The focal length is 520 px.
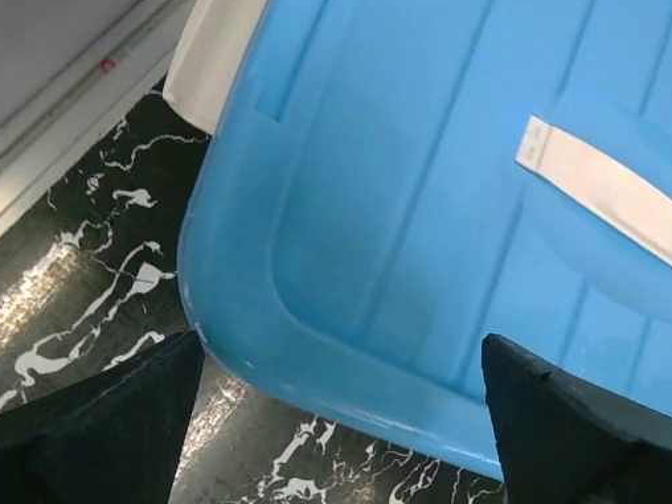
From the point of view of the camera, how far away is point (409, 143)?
17.1cm

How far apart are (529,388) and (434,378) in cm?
6.5

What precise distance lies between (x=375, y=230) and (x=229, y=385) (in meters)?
0.204

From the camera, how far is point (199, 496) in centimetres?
31.7

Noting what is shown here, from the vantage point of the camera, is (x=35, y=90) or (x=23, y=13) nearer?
(x=23, y=13)

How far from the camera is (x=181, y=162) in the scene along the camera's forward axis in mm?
319

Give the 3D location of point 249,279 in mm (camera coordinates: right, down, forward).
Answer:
(-23, 7, 138)

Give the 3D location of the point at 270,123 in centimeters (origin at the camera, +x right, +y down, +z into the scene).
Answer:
(-1.8, -3.5, 14.3)

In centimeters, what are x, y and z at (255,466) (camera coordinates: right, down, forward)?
(-5.3, 14.0, 33.2)

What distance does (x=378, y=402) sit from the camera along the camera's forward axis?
0.510 feet

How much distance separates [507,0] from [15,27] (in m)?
0.217

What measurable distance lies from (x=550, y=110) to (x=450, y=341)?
9.8 centimetres

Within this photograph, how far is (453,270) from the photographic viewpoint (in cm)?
17.7

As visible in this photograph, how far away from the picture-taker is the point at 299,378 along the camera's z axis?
14.4cm

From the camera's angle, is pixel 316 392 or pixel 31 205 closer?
pixel 316 392

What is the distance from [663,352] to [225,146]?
203 millimetres

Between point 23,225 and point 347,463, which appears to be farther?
point 347,463

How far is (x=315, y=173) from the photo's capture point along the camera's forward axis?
0.512ft

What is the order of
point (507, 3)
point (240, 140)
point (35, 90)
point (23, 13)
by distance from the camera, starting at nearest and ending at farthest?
point (240, 140), point (507, 3), point (23, 13), point (35, 90)

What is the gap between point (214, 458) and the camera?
0.322 metres

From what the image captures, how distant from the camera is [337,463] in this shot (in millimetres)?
354

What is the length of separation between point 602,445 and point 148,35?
0.376m

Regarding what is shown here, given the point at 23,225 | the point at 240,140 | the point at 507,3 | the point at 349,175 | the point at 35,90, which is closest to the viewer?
the point at 240,140
